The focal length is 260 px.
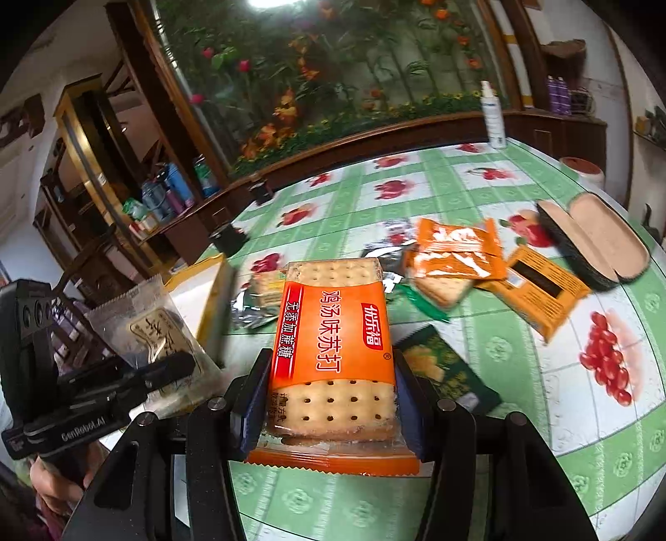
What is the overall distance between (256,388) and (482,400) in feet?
0.490

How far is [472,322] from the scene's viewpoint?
197 mm

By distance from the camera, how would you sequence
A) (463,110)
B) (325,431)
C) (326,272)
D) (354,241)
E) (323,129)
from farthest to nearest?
1. (323,129)
2. (463,110)
3. (354,241)
4. (326,272)
5. (325,431)

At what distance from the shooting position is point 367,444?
8.6 cm

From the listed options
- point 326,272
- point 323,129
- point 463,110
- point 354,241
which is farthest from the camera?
point 323,129

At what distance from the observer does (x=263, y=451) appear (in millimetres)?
84

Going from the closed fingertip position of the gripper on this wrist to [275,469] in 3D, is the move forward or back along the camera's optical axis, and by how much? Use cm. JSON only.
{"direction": "forward", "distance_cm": 3.4}

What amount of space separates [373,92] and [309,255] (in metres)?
1.177

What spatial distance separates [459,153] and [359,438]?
62.3 cm

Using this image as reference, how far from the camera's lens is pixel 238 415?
71 mm

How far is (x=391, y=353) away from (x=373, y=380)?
0.60 inches

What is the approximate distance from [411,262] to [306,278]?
0.156m

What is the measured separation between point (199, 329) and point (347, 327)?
216 millimetres

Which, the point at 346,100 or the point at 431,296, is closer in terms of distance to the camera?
the point at 431,296

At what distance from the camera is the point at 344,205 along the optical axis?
0.469 meters

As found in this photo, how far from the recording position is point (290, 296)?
0.431ft

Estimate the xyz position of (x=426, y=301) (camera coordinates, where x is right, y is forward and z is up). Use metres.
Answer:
(0.089, 0.221, -0.013)

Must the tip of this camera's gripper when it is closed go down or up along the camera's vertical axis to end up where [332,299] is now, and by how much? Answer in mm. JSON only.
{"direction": "up", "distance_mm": 30}

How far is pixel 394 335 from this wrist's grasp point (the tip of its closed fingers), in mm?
108

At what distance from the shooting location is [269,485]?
153mm

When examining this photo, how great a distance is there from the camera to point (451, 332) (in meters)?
0.199

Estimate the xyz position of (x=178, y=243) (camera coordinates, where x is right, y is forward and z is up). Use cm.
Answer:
(-107.9, 159.5, 31.3)

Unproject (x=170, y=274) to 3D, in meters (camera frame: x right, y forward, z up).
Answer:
(-1.398, 1.947, 0.109)

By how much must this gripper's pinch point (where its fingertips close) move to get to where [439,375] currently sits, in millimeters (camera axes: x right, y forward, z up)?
(80, 38, -28)

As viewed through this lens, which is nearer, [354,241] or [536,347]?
[536,347]

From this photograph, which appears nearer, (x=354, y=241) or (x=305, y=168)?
(x=354, y=241)

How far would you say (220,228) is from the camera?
49.4 cm
